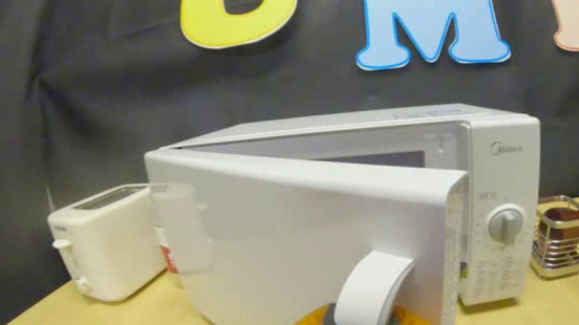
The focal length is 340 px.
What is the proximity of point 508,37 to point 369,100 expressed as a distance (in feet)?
1.241

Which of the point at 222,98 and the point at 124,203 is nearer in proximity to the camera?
the point at 124,203

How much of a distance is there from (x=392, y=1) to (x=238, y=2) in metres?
0.368

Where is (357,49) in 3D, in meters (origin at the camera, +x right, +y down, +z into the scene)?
(0.142, -0.285, 0.694)

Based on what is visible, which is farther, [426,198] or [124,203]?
[124,203]

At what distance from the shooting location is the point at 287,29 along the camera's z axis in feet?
2.346

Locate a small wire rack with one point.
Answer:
(559, 239)

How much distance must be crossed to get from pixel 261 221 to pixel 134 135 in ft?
2.390

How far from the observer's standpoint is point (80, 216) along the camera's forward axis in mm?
465

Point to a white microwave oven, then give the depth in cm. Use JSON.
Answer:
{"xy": [496, 192], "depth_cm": 29.1}

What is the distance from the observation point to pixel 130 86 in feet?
2.570

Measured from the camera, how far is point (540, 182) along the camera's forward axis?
61.8 centimetres

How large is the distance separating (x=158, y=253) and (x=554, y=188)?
88.8 cm

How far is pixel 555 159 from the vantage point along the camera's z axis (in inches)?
23.70

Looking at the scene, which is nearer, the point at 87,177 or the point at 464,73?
the point at 464,73

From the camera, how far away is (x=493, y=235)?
0.992 feet

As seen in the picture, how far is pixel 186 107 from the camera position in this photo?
0.773 metres

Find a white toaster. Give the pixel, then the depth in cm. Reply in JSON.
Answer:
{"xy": [106, 256], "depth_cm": 47.5}

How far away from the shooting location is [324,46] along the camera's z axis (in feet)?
2.317

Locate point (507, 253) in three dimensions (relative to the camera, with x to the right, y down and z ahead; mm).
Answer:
(239, 120, 306)
